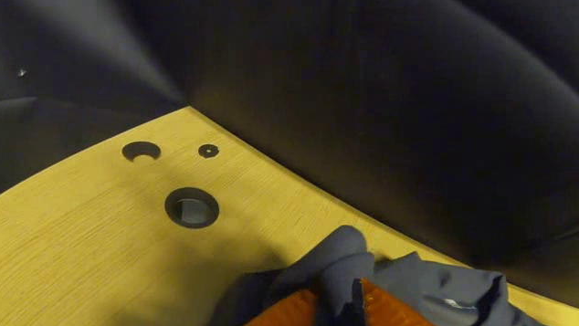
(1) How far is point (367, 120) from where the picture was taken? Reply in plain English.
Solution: In this image, the depth of point (367, 120) is roughly 22.5cm.
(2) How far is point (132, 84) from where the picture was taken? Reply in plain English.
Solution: In this image, the depth of point (132, 84) is roughly 37.2cm.
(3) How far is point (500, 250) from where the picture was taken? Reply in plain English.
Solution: In this image, the depth of point (500, 250) is roughly 24.7cm.
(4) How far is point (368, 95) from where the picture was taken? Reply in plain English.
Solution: In this image, the depth of point (368, 95) is roughly 20.7cm.
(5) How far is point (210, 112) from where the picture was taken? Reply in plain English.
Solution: In this image, the depth of point (210, 112) is roughly 36.3cm.
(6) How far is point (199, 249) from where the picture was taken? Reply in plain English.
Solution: In this image, the depth of point (199, 249) is roughly 24.8cm.
